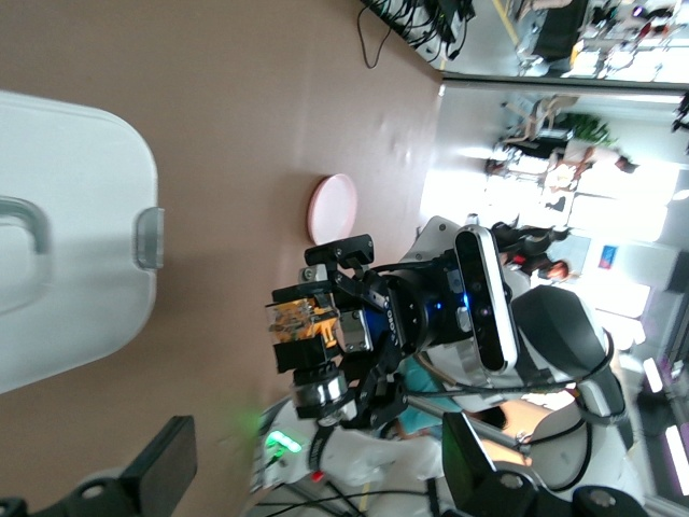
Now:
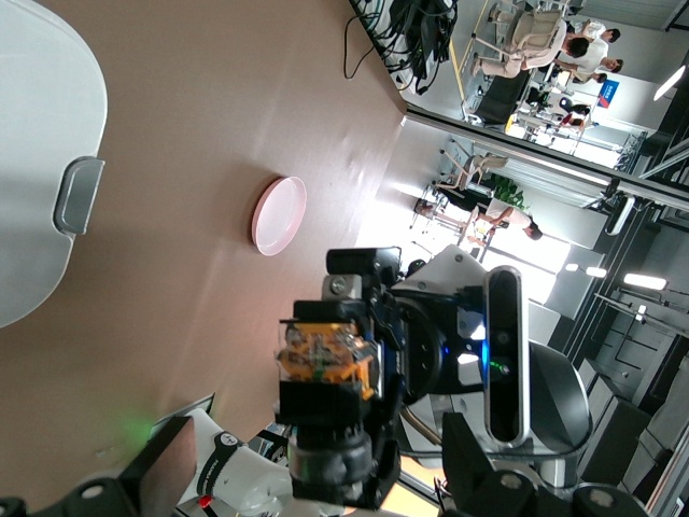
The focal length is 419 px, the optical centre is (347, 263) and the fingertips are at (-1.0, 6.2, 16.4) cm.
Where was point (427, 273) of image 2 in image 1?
[421, 244]
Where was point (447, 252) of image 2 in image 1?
[433, 224]
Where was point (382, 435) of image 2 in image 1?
[370, 376]
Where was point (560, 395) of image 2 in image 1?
[565, 328]
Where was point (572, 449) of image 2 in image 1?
[590, 372]
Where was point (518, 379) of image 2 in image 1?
[495, 318]
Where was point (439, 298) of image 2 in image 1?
[426, 265]
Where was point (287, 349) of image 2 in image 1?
[274, 323]
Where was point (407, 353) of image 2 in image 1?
[397, 313]
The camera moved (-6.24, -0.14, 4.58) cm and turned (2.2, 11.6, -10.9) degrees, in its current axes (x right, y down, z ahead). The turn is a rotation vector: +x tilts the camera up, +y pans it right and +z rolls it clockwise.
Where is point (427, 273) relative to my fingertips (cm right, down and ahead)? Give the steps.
In image 1: (421, 244)
Lens distortion: small
Without the rotation = (421, 244) rotated by (-2.2, -11.6, 10.9) degrees = (337, 266)
Shift in x = 337 − 427 = -90 px
Pixels from centre = 337 − 347 = -10 px
Depth = (focal length × move right − pixels from centre × move ahead) ÷ shift = (419 × (-6.24) − (-10) × 4.58) ÷ (-90) = (-2614.56 − (-45.8)) ÷ (-90) = -2568.76 ÷ (-90) = 28.5 cm
Right of the camera = (x − centre x) × depth ÷ focal length = (427 − 347) × 28.5 ÷ 419 = 5.4 cm
Down from the camera = (y − centre y) × depth ÷ focal length = (273 − 263) × 28.5 ÷ 419 = 0.7 cm
From the fingertips = (right, down, depth) − fingertips = (5.4, 0.7, 28.5) − (-1.0, 6.2, 16.4) = (6.4, -5.5, 12.1) cm
Between the fingers? no
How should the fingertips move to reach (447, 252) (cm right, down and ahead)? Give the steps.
In image 1: (433, 224)
Lens distortion: small
Without the rotation = (433, 224) rotated by (-2.2, -11.6, 10.9) degrees = (352, 249)
Shift in x = 352 − 447 = -95 px
Pixels from centre = 352 − 347 = 5 px
Depth = (focal length × move right − pixels from centre × move ahead) ÷ shift = (419 × (-6.24) − 5 × 4.58) ÷ (-95) = (-2614.56 − 22.9) ÷ (-95) = -2637.46 ÷ (-95) = 27.8 cm
Right of the camera = (x − centre x) × depth ÷ focal length = (447 − 347) × 27.8 ÷ 419 = 6.6 cm
Down from the camera = (y − centre y) × depth ÷ focal length = (252 − 263) × 27.8 ÷ 419 = -0.7 cm
From the fingertips = (right, down, depth) − fingertips = (6.6, -0.7, 27.8) − (-1.0, 6.2, 16.4) = (7.6, -6.9, 11.4) cm
Between the fingers? no
